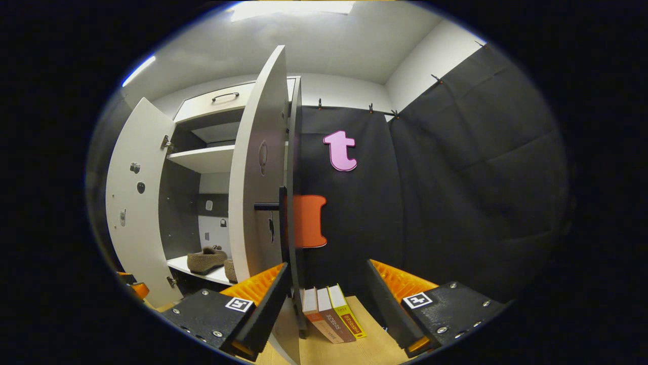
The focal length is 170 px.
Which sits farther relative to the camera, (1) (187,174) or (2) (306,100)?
(2) (306,100)

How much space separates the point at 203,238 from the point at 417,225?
1064 mm

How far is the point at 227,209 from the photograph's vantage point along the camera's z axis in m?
0.619

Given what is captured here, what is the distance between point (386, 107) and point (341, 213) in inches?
58.86

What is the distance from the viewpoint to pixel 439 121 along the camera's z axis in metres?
0.581

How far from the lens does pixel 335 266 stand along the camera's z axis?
2.315 feet

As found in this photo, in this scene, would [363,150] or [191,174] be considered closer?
[191,174]

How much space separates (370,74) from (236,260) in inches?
91.55

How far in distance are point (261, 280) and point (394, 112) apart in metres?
1.173

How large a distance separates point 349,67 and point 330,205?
6.237ft

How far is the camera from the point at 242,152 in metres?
0.137

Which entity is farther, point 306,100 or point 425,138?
point 306,100

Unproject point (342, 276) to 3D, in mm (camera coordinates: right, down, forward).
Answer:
(89, 513, 694)

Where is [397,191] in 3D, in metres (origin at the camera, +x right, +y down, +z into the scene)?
(0.377, 0.029, 0.789)

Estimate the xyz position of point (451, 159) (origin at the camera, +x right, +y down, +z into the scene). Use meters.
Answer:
(0.550, -0.132, 0.538)

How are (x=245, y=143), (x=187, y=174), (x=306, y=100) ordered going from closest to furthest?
(x=245, y=143) < (x=187, y=174) < (x=306, y=100)

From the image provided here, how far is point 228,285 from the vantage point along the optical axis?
1.011 feet

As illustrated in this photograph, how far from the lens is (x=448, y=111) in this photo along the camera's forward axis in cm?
51.6

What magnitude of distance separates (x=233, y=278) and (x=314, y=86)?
1950mm

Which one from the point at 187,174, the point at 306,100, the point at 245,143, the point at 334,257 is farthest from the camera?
the point at 306,100

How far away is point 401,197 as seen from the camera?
80.8cm

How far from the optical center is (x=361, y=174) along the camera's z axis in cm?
80.7

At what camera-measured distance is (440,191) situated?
59.4 cm
